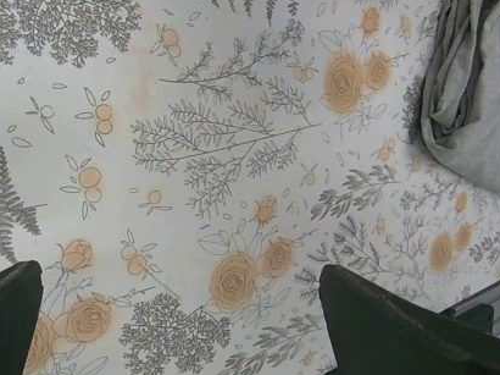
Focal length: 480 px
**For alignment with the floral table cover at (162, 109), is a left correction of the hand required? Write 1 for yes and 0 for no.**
1

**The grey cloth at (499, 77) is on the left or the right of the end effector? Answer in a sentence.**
Relative to my fingers, the grey cloth is on my right.

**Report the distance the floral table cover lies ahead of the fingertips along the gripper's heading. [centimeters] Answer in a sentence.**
Along the tool axis, the floral table cover sits beyond the tool tip by 14.9 centimeters.

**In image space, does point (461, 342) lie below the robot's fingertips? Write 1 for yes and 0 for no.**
1.

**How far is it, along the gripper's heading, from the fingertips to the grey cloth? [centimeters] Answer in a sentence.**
For the fingertips to be even with the grey cloth, the arm must advance 28.7 centimeters.

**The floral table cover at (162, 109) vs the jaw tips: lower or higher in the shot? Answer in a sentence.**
In the shot, the floral table cover at (162, 109) appears higher than the jaw tips.

